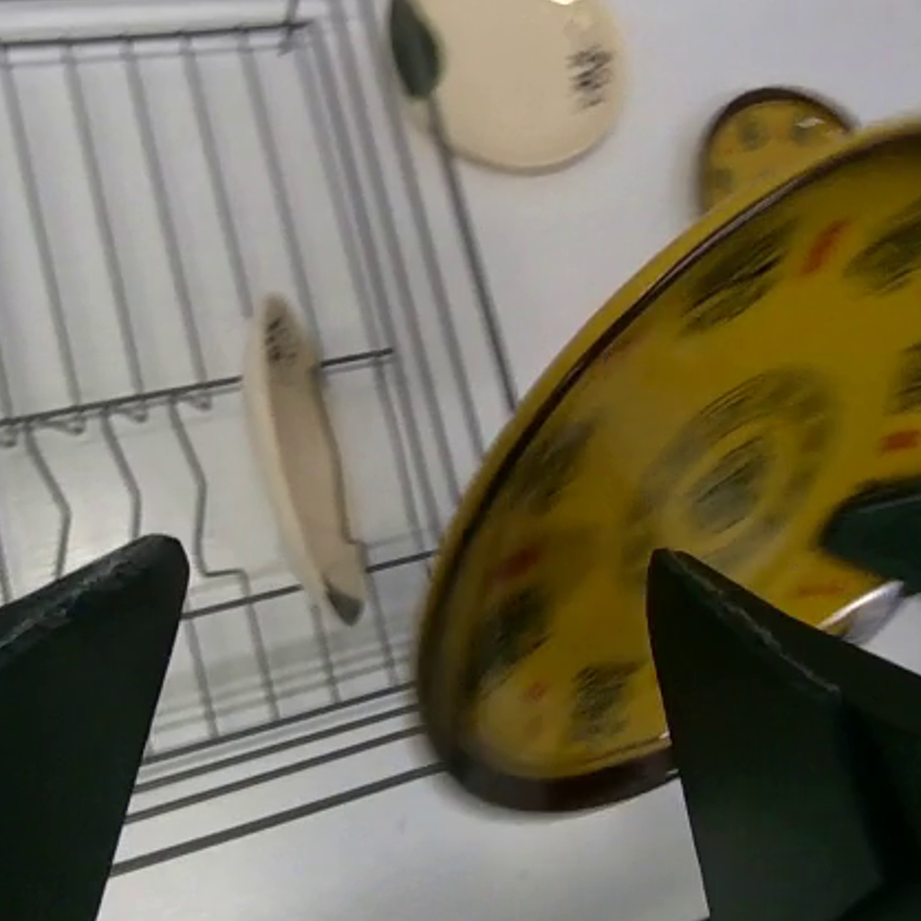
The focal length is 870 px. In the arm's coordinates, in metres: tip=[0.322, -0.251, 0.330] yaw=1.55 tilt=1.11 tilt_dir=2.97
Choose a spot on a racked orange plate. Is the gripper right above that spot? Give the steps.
Racked orange plate: pixel (838, 336)
Going straight down, the gripper lands at: (409, 563)
Error right in the image ≈ 0.083 m
Error up in the image ≈ 0.047 m
Image right, in the arm's axes = (cos(yaw), sin(yaw)) = (cos(1.55), sin(1.55)) = (0.021, 1.000)
Image up, in the arm's axes = (-sin(yaw), cos(yaw)) = (-1.000, 0.021)
Move = error right × image right + error up × image up = 0.083 × (0.021, 1.000) + 0.047 × (-1.000, 0.021) = (-0.045, 0.084) m
New position = tip + move = (0.322, -0.251) + (-0.045, 0.084) = (0.277, -0.167) m
Distance to move = √((-0.045)² + 0.084²) = 0.095 m
Lined up (within 0.02 m)? 0.095 ≥ 0.02, so no
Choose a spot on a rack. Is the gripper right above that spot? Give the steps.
Rack: pixel (76, 144)
Going straight down, the gripper lands at: (409, 563)
Error right in the image ≈ -0.105 m
Error up in the image ≈ 0.241 m
Image right, in the arm's axes = (cos(yaw), sin(yaw)) = (cos(1.55), sin(1.55)) = (0.021, 1.000)
Image up, in the arm's axes = (-sin(yaw), cos(yaw)) = (-1.000, 0.021)
Move = error right × image right + error up × image up = -0.105 × (0.021, 1.000) + 0.241 × (-1.000, 0.021) = (-0.243, -0.100) m
New position = tip + move = (0.322, -0.251) + (-0.243, -0.100) = (0.079, -0.351) m
Distance to move = √((-0.243)² + (-0.100)²) = 0.263 m
Lined up (within 0.02 m)? 0.263 ≥ 0.02, so no
